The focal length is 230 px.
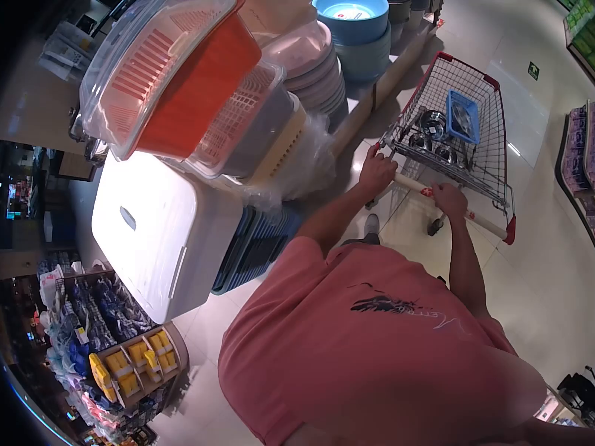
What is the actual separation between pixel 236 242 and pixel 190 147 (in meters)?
0.468

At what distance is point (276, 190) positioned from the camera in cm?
76.3

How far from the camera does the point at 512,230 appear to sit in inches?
17.73

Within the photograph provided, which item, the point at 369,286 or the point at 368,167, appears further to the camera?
the point at 368,167

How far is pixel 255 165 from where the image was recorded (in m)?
0.627

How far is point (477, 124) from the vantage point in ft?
2.663

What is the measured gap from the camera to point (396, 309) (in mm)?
291

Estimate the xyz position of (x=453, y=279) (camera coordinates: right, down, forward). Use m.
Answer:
(0.337, 0.123, 0.402)

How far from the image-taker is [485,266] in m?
1.205

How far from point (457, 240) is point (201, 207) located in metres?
0.605

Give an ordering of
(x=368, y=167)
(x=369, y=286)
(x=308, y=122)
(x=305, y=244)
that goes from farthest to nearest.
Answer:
(x=308, y=122)
(x=368, y=167)
(x=305, y=244)
(x=369, y=286)

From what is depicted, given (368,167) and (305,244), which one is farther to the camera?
(368,167)

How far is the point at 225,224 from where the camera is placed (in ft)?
2.261

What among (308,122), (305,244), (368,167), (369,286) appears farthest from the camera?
(308,122)

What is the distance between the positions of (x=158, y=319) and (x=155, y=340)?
1714mm

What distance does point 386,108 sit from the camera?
1.431 m

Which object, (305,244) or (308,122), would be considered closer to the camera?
(305,244)

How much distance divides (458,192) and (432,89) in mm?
860

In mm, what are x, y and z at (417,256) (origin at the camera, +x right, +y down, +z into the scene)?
(800, 221, 1363)

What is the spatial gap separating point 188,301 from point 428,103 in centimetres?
140.2

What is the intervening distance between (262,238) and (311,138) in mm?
423

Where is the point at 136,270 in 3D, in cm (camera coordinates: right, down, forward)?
(-51.6, 14.2, 57.9)

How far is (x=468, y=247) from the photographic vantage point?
0.406 m
